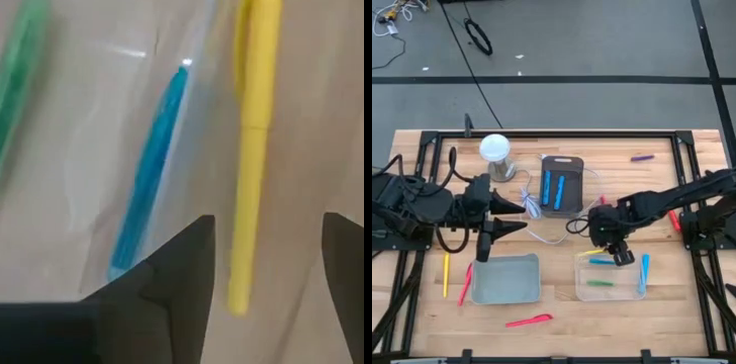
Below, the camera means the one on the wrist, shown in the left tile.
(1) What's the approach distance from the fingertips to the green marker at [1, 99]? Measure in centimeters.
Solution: Approximately 4.7 centimeters.
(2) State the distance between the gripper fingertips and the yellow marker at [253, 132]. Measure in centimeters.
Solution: 3.9 centimeters.
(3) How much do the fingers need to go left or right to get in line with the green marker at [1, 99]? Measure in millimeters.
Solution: 105 millimeters left.
